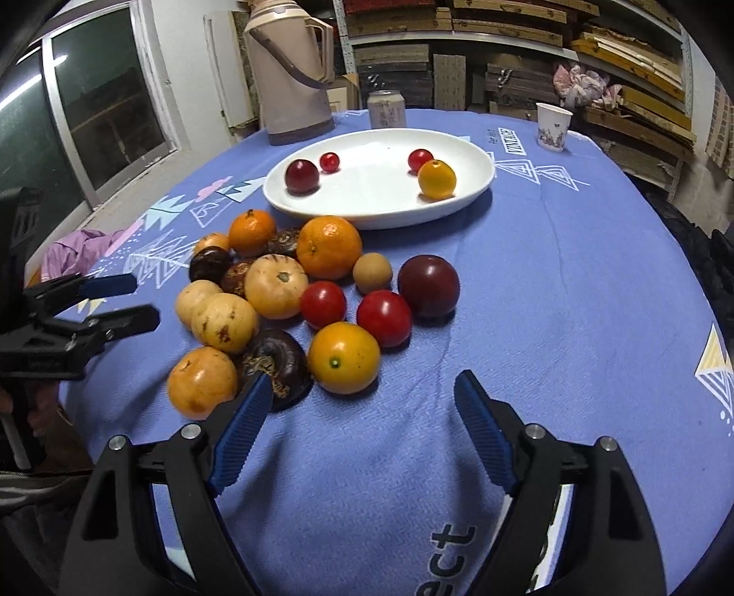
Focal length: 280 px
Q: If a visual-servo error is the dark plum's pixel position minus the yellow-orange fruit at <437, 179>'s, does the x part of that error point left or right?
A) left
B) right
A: A) left
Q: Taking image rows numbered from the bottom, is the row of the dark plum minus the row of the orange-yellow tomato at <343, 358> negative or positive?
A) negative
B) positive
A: B) positive
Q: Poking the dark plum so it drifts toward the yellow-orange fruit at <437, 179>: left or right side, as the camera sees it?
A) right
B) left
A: B) left
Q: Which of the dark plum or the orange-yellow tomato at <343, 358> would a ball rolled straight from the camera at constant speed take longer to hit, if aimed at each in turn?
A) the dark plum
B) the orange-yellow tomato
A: A) the dark plum
